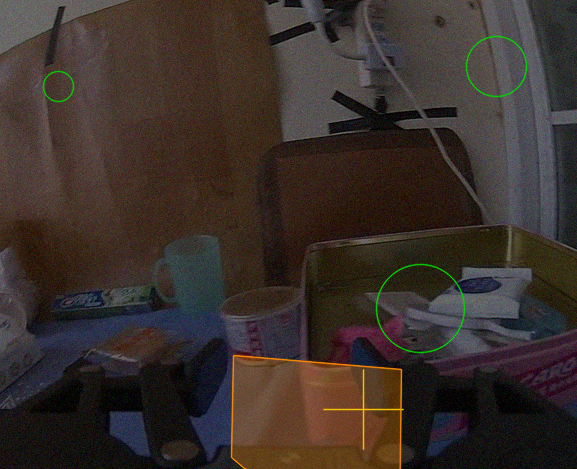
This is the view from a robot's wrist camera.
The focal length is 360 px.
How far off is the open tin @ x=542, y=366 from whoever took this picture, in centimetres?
17.5 cm
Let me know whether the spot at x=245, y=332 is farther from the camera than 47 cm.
Nope
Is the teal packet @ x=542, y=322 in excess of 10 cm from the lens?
Yep
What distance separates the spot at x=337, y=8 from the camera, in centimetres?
50.8 cm
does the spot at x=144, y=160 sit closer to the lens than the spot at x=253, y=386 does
Nope
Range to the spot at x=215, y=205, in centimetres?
57.6 cm
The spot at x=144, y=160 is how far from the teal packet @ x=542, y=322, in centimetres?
57.7 cm
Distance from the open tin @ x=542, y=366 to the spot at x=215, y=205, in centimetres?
50.2 cm
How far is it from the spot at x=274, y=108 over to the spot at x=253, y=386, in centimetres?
41.5 cm
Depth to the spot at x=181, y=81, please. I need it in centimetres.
53.1 cm
